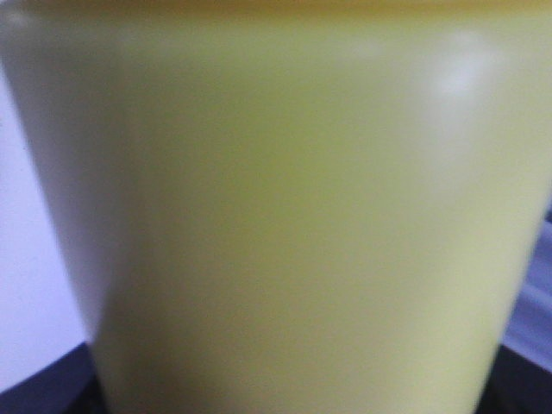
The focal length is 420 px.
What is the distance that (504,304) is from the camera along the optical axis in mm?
69

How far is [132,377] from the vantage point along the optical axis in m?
0.064

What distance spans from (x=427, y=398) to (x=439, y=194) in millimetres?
31

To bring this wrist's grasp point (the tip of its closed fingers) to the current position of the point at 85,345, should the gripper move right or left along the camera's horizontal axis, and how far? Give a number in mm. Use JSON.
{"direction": "left", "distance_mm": 34}

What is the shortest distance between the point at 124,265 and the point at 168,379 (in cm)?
1.9

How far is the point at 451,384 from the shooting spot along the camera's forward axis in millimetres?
68

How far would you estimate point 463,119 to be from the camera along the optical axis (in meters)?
0.047

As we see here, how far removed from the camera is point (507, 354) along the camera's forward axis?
7.0cm

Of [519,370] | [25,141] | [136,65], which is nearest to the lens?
[136,65]

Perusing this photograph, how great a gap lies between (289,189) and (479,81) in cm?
2.4

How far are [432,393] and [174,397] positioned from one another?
1.57 inches

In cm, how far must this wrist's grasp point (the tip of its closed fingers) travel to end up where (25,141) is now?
19.6

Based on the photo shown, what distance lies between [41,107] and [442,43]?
0.045 meters

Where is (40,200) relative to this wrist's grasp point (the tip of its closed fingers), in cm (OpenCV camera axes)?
(-15.0, -3.0, 15.4)

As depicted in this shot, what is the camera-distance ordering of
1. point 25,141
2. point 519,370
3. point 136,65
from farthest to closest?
point 25,141, point 519,370, point 136,65

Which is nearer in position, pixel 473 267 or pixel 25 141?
pixel 473 267

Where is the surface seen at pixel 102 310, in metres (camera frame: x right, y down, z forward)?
(-0.025, 0.016, 0.061)

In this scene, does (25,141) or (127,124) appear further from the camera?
(25,141)

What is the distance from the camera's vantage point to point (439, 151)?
0.156 feet

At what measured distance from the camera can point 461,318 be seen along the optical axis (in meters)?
0.062

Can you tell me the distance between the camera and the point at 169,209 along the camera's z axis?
0.048 m

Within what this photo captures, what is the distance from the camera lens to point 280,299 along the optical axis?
0.052m

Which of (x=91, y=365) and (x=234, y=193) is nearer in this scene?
(x=234, y=193)

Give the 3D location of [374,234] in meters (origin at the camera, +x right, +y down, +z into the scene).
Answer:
(0.012, 0.004, 0.050)

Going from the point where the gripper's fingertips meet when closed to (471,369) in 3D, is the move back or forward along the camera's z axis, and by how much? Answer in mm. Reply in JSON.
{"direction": "back", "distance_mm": 51}

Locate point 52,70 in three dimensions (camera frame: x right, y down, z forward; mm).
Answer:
(-23, -13, 45)
